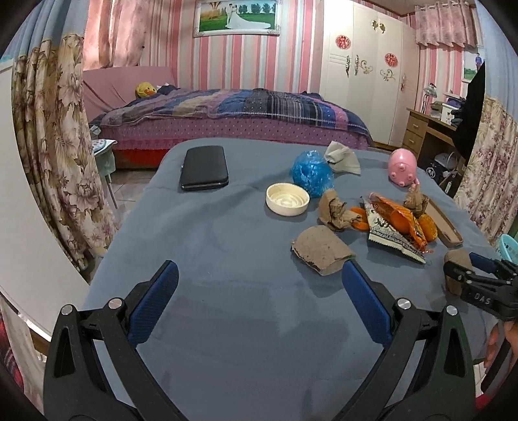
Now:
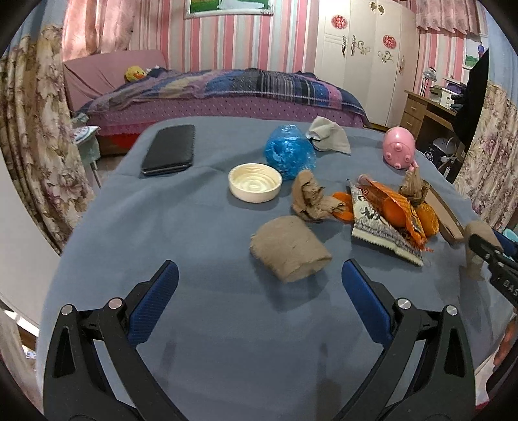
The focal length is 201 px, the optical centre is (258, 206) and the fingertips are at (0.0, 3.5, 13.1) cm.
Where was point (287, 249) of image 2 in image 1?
[322, 249]
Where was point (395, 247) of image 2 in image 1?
[402, 248]
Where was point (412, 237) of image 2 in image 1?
[415, 241]
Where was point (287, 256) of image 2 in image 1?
[324, 254]
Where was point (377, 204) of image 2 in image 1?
[386, 216]
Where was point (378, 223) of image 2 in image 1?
[388, 230]
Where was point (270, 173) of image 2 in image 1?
[298, 192]
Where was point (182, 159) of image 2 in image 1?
[219, 177]
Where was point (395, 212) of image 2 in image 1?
[401, 222]
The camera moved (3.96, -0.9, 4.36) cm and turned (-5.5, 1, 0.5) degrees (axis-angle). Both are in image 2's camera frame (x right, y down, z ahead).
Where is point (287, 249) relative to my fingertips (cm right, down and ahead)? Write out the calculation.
In image 1: (322, 249)
Lens distortion: too large to triangulate
Estimated depth ≈ 14.9 cm
Right of the camera = (x − centre x) × depth ÷ focal length = (287 − 258) × 14.9 ÷ 201 = 2.1 cm
Down from the camera = (y − centre y) × depth ÷ focal length = (249 − 206) × 14.9 ÷ 201 = 3.2 cm
Offset = (right, down, depth) − fingertips = (2.1, 3.2, 14.9) − (0.0, 3.5, 13.1) = (2.1, -0.3, 1.8) cm
Is that point where the fingertips would close? no
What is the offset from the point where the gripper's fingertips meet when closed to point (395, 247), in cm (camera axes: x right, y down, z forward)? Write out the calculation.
In image 1: (402, 248)
Lens distortion: too large to triangulate
Estimated depth ≈ 15.8 cm
Right of the camera ≈ 13.2 cm
Down from the camera ≈ 4.0 cm
Offset = (right, down, depth) − fingertips = (13.2, 4.0, 15.8) − (0.0, 3.5, 13.1) = (13.2, 0.5, 2.7) cm
Is that point where the fingertips would close? no
